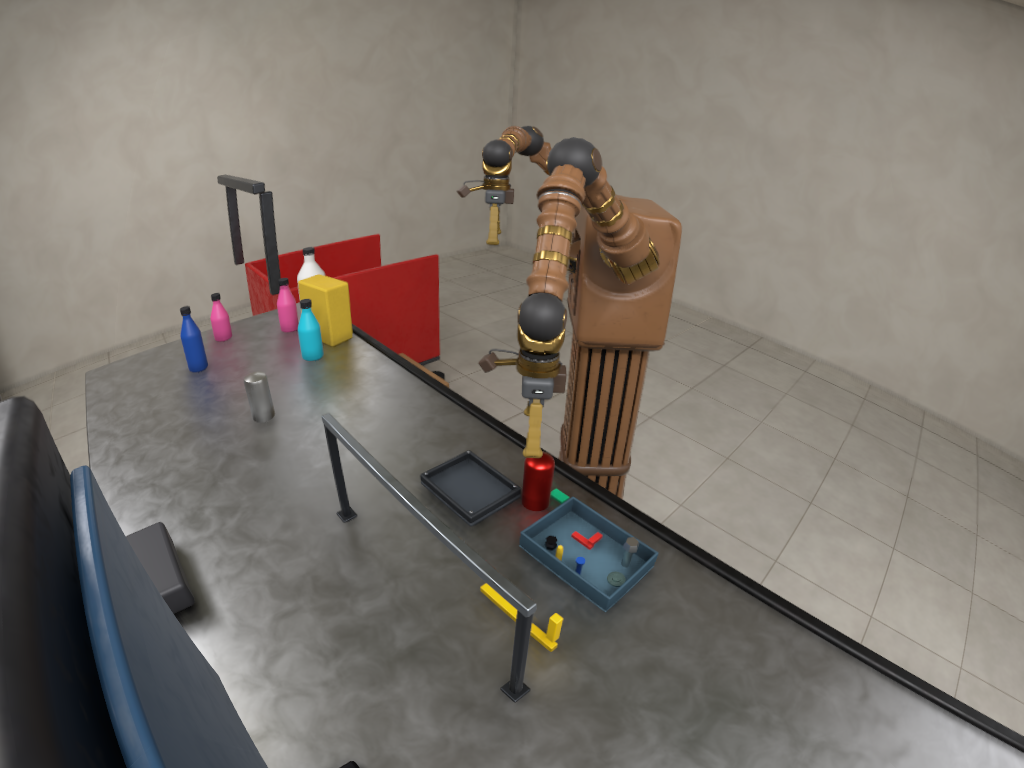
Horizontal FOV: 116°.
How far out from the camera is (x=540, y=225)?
763mm

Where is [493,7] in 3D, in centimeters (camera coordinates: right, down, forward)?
(-20.8, -424.2, 462.1)

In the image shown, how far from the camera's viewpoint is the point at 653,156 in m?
4.430

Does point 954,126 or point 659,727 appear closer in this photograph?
point 659,727

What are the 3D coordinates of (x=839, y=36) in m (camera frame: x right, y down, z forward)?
(2.572, -2.729, 2.730)

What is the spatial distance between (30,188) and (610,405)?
4.402m

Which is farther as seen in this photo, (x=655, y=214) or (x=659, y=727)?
(x=655, y=214)

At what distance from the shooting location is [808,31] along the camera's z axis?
289.3 cm

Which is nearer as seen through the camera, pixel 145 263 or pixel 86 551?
pixel 86 551

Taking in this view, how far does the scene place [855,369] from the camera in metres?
3.647

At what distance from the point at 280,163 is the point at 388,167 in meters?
1.169

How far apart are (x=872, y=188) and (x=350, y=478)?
414.2 centimetres

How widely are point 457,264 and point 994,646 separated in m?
5.671

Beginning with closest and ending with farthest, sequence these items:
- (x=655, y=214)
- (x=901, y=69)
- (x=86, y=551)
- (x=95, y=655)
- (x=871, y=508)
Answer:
(x=95, y=655) < (x=86, y=551) < (x=655, y=214) < (x=871, y=508) < (x=901, y=69)

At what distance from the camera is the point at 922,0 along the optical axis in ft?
6.855

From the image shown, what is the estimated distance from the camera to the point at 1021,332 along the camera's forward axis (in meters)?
2.431

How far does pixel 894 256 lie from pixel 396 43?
488.0cm

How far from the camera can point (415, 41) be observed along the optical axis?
13.966ft

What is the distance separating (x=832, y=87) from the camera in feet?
9.741

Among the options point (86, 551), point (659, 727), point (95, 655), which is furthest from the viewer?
point (659, 727)

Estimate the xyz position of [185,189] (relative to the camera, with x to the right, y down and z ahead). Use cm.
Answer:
(-274.6, -163.6, 343.5)

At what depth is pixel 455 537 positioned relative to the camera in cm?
58.6

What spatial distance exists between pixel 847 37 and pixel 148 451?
15.836ft
